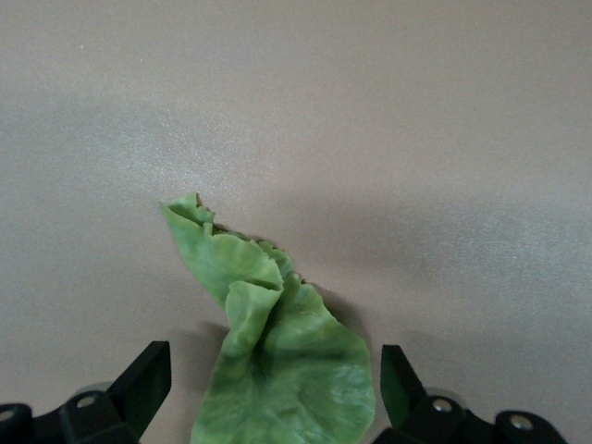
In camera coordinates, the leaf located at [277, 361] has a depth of 16.5 centimeters.
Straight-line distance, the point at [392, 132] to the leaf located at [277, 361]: 11.8 centimeters.
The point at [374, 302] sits 17.1 centimeters from the camera.
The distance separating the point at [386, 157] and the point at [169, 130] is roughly 10.2 centimeters.
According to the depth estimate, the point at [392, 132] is 16.4 centimeters from the camera.
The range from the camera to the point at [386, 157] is 16.5 centimeters.
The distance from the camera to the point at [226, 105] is 16.7 centimeters.
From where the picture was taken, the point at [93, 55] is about 16.7 centimeters away.
